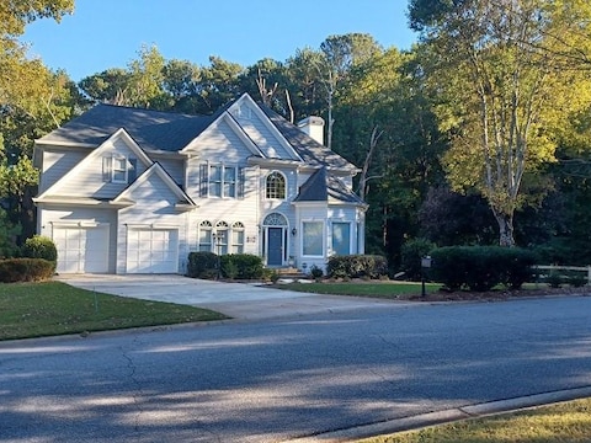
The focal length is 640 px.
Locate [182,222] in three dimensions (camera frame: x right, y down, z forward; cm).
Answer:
(-523, 3, 2971)

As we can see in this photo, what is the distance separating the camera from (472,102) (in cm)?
2934

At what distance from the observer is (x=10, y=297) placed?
16847 mm

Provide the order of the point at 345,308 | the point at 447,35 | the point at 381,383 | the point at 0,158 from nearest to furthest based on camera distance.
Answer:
the point at 381,383
the point at 345,308
the point at 447,35
the point at 0,158

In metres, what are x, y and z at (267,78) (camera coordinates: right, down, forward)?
(-2.60, -13.41, 60.13)

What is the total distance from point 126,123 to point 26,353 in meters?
24.5

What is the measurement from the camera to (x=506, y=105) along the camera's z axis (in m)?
28.6

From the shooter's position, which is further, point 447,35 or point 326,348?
point 447,35

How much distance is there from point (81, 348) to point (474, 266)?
11325mm

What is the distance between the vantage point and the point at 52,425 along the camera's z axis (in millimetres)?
6037

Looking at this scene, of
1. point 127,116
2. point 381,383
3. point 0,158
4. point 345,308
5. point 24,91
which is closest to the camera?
point 381,383

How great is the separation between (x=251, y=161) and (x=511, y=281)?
16124mm

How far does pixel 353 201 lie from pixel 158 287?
555 inches

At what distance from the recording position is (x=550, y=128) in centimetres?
3034

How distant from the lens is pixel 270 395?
6971mm

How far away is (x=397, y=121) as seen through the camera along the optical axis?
150ft

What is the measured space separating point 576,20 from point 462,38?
4.36 metres

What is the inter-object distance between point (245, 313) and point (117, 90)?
45709 millimetres

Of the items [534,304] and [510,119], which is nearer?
[534,304]

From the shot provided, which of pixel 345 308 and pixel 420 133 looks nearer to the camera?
pixel 345 308

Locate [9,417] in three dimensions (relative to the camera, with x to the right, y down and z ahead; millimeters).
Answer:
(-2835, 1945, 6275)

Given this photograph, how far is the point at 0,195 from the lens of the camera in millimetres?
39787

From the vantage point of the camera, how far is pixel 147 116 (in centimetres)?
3425
